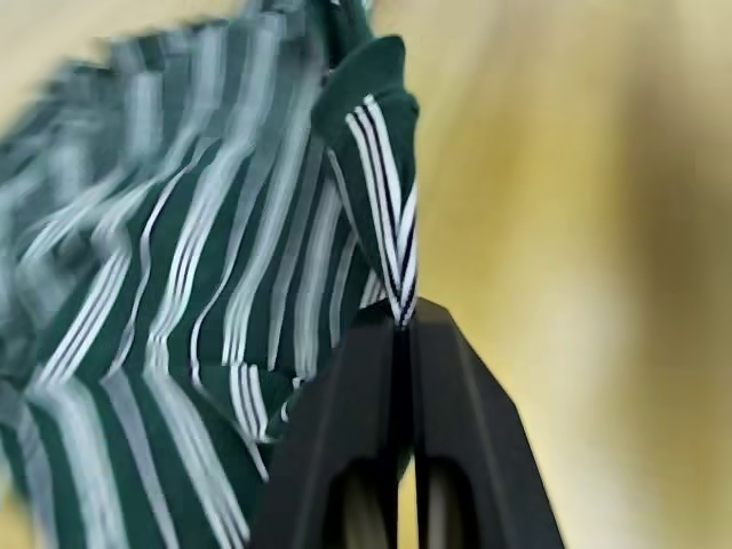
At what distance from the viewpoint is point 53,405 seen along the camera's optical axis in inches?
6.74

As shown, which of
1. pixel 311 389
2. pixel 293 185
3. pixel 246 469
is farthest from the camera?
pixel 293 185

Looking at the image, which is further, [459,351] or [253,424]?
[253,424]

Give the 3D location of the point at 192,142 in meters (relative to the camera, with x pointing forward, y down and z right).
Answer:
(0.245, -0.107, -0.127)

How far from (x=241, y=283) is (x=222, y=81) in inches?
6.89

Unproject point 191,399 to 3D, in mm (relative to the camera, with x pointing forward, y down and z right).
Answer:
(164, 50, -86)

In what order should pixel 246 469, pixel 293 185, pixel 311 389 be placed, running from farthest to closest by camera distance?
1. pixel 293 185
2. pixel 246 469
3. pixel 311 389

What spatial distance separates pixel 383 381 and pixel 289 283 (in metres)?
0.13

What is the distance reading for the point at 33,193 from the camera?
241 mm

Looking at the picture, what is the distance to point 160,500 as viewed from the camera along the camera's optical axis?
14.5 centimetres

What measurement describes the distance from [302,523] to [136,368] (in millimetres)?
173

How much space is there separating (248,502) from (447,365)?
12.2cm

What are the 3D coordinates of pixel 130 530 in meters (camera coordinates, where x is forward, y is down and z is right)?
(0.139, 0.095, -0.098)

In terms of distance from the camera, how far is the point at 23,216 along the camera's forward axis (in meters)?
0.23

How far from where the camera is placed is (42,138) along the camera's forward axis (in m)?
0.27

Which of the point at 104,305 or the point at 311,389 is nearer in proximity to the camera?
the point at 311,389

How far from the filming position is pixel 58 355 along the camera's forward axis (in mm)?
186

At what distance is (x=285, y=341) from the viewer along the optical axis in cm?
17.0

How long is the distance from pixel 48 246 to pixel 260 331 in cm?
16.2

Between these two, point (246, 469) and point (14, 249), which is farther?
point (14, 249)

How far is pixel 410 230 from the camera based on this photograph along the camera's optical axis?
8.8 cm

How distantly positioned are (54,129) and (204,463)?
29.9 cm

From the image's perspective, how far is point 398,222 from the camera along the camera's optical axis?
0.278ft
